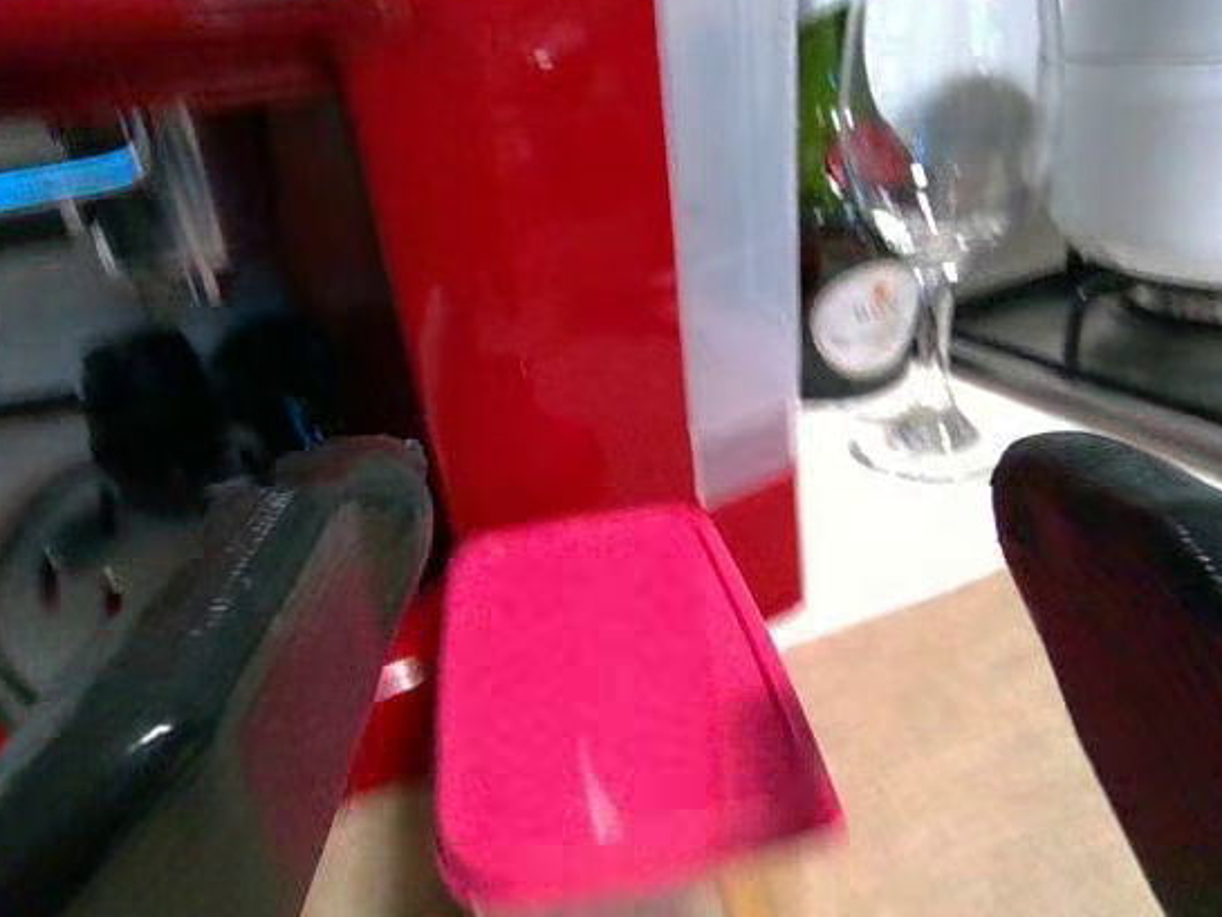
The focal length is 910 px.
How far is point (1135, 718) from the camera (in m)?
0.07
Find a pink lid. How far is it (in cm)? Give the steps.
Location: (615, 693)
Endpoints: (435, 733), (793, 684)
Apparent span = sqrt((793 - 435)^2 + (733 - 684)^2) = 361 px
Real span: about 6.7 cm
Depth = focal length * real span / apparent span = 910 * 6.7 / 361 = 16.9 cm
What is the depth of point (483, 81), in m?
0.19
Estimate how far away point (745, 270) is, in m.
0.24
